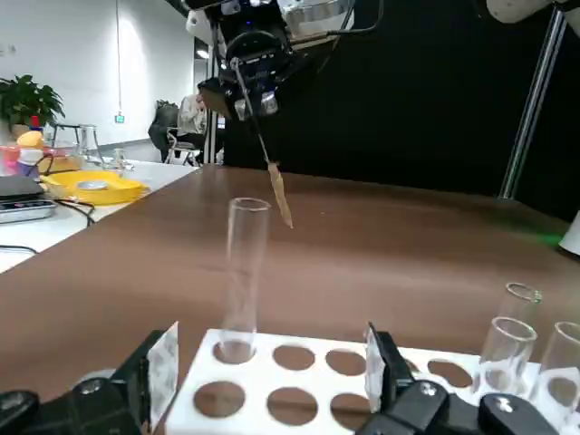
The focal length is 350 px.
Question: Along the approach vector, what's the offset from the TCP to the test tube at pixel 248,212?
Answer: Projected onto the approach axis, the distance from the fingertips to the test tube at pixel 248,212 comes to 0.023 m.

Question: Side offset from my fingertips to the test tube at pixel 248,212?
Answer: Relative to the jaws, the side-to-side position of the test tube at pixel 248,212 is 0.013 m left.

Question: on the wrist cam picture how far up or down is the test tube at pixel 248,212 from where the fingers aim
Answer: The end-effector-frame vertical offset from the gripper line to the test tube at pixel 248,212 comes out to 0.053 m up.

